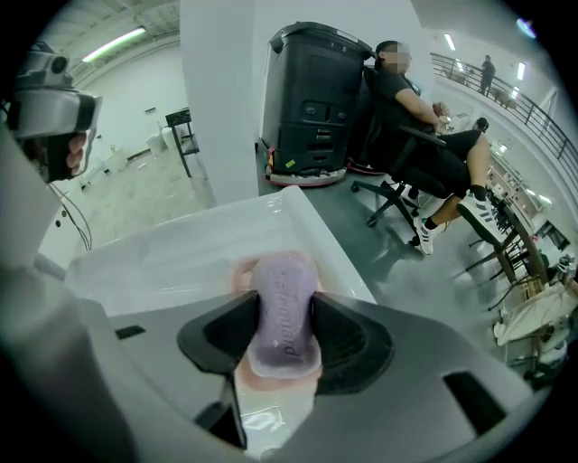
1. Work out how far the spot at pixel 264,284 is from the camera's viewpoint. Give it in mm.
It's roughly 95 millimetres from the lens.
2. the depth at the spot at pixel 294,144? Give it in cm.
About 76.5 centimetres.
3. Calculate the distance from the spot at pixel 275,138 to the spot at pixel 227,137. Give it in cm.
I get 39.7 centimetres.
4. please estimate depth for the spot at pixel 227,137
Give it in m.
Depth: 0.475 metres.
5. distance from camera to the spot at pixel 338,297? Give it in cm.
Estimated at 8.2 centimetres.
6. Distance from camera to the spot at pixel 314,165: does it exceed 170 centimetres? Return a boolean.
False
